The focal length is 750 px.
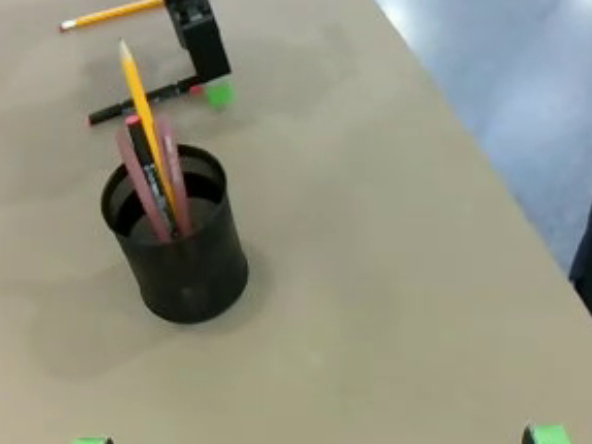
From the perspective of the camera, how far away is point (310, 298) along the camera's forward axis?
0.532 meters

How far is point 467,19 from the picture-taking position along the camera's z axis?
2.187 m

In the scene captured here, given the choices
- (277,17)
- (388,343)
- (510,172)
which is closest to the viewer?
(388,343)

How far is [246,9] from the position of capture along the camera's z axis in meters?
0.745

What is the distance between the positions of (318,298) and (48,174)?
0.270 meters

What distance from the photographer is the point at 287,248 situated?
0.559 metres

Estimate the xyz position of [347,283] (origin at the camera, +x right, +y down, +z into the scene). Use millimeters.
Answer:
(37, 44, 535)

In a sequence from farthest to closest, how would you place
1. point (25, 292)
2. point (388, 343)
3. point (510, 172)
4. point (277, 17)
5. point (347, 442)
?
point (510, 172), point (277, 17), point (25, 292), point (388, 343), point (347, 442)

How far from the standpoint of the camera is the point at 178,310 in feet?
1.682

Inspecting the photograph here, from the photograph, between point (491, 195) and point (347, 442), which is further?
point (491, 195)

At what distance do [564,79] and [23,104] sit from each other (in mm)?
1678

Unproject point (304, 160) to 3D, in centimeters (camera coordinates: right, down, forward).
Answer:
(0.7, -5.0, 61.1)

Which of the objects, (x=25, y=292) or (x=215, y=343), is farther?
(x=25, y=292)

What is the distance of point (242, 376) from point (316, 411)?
0.057 m

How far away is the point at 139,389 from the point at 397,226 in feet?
0.737

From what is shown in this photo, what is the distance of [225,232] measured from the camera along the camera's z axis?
48.8 cm

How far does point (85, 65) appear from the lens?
71.7 centimetres

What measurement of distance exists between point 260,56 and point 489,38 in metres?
1.600

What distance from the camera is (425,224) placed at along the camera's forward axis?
1.841ft

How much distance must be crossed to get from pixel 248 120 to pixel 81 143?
150mm

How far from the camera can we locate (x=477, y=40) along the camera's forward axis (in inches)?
83.61

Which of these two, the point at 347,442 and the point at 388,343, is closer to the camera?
the point at 347,442

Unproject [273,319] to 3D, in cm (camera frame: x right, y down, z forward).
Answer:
(-1.6, 6.8, 52.3)
